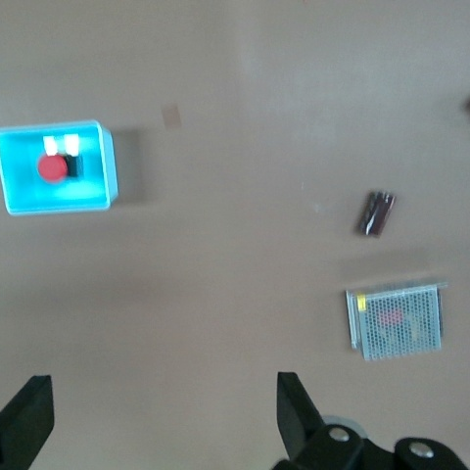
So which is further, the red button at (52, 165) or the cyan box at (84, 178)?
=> The cyan box.
